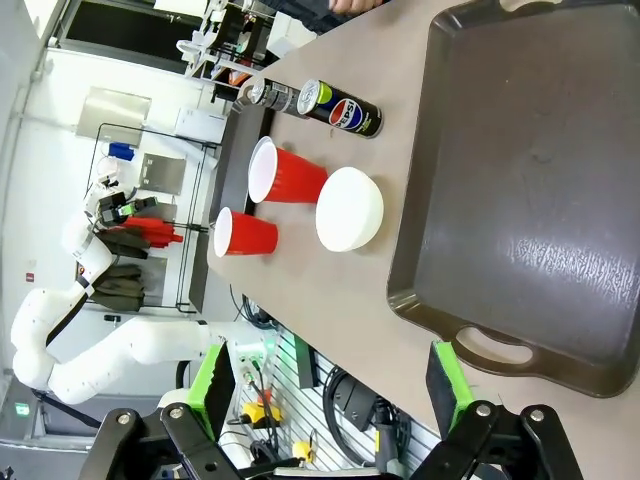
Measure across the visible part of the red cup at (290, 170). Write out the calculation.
True size ≈ 12.6 cm
Opposite edges: (249, 170), (325, 170)
Size in pixels = 325 - 249 = 76 px
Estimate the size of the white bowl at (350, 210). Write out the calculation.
True size ≈ 10.8 cm
Opposite edges: (350, 167), (350, 249)
Size in pixels = 249 - 167 = 82 px
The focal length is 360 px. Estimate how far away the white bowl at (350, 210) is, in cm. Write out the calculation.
Depth = focal length × true size / size in pixels = 360 × 10.8 / 82 = 47.4 cm
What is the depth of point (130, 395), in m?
3.616
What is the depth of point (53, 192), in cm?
292.3
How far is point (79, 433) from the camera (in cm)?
328.5
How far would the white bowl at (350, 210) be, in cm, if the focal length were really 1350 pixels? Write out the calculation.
Depth = focal length × true size / size in pixels = 1350 × 10.8 / 82 = 177.8 cm
